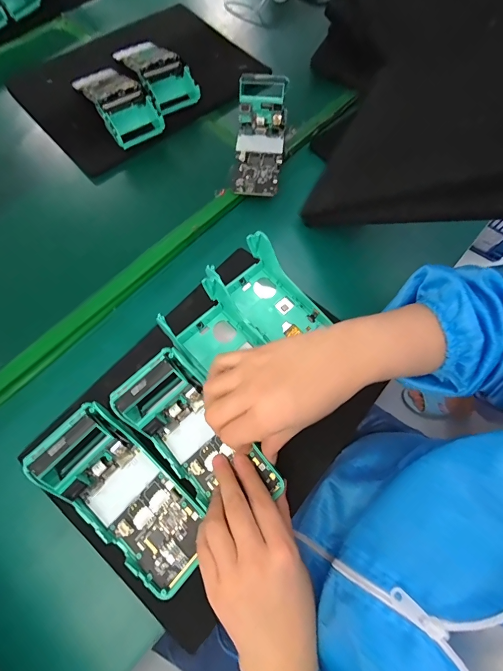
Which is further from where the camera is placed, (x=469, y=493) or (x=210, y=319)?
(x=210, y=319)

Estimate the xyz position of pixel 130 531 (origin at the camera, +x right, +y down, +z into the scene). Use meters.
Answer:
(-0.111, 0.181, 0.317)

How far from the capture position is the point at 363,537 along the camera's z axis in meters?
0.26

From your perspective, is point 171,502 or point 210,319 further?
point 210,319

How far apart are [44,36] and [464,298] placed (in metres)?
0.75

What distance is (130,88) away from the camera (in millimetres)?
463

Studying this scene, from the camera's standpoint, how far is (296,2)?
683 mm

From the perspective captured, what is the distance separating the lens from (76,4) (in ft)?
2.05

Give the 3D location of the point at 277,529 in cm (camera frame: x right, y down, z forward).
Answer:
(2.1, 15.6, 27.6)

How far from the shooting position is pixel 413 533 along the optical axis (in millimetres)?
243

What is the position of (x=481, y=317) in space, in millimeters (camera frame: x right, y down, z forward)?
(189, -14, 282)

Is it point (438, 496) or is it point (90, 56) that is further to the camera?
point (90, 56)

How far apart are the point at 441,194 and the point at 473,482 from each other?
22.3cm

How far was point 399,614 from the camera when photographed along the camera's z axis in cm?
21.1

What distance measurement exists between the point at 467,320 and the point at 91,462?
34.7cm

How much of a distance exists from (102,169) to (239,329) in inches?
12.92

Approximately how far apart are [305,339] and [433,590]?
7.21 inches

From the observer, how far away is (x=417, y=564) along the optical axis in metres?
0.23

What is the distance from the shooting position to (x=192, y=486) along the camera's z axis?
340 mm

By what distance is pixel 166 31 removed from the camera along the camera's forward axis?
58.2 centimetres

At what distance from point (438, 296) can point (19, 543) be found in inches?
20.32

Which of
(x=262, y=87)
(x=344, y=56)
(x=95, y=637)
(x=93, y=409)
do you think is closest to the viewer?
(x=93, y=409)

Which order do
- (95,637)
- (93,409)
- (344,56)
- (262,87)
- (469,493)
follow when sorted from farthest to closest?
1. (344,56)
2. (262,87)
3. (95,637)
4. (93,409)
5. (469,493)
